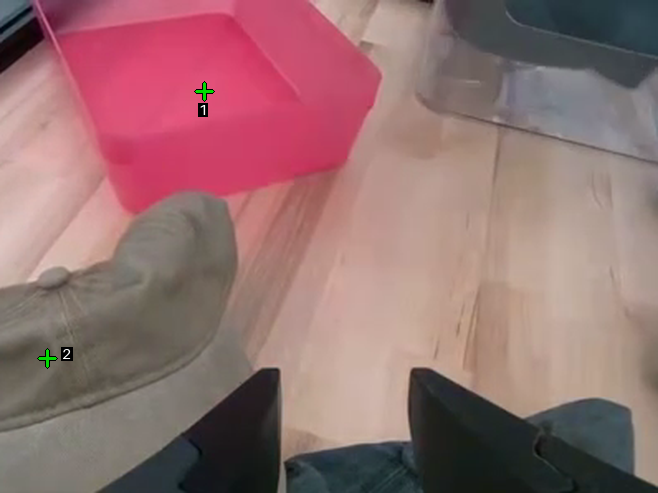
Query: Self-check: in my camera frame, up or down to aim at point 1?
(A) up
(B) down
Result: A
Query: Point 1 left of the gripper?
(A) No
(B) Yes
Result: B
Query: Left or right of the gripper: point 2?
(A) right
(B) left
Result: B
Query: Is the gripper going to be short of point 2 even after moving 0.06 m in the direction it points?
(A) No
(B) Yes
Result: B
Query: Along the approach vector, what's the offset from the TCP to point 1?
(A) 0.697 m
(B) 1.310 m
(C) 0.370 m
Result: C
